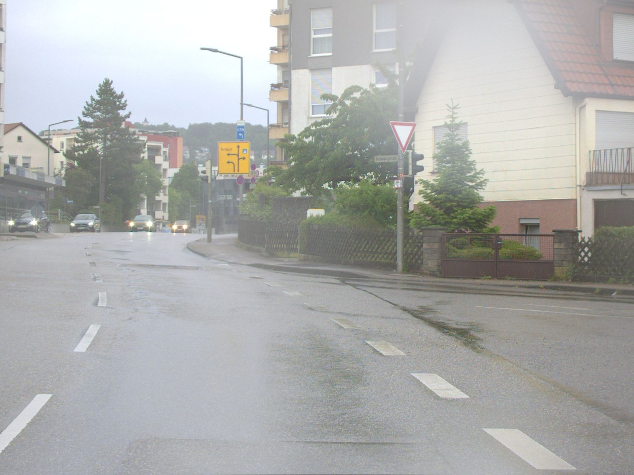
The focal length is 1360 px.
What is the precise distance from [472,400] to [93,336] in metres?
5.51

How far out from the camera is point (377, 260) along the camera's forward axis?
33.1 meters

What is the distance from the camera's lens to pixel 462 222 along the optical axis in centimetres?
3198

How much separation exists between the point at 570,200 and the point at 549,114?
2331mm

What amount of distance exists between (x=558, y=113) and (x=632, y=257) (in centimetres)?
630

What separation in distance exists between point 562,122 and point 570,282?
21.4 feet

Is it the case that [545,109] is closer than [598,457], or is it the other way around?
[598,457]

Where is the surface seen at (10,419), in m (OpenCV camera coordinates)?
(-2.15, 1.26, 9.50)

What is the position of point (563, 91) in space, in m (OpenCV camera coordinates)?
(6.07, -3.58, 33.41)

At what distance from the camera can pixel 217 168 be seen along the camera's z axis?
2454 inches

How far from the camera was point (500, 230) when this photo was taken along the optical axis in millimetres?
31831

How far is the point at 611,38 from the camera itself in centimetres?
3362

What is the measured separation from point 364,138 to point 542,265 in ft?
44.3

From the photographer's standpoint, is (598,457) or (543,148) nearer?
(598,457)

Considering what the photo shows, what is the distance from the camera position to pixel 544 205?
3405 cm

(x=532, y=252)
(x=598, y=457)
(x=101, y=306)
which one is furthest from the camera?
(x=532, y=252)

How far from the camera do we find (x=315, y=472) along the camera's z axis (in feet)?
26.4

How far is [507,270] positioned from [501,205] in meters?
5.94

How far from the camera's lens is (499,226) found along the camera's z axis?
105 feet

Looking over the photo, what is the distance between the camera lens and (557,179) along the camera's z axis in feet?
110

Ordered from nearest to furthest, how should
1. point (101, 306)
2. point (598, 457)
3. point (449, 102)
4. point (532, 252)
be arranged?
point (598, 457) → point (101, 306) → point (532, 252) → point (449, 102)

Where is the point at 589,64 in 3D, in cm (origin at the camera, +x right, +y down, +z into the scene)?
(661, -418, 3300)
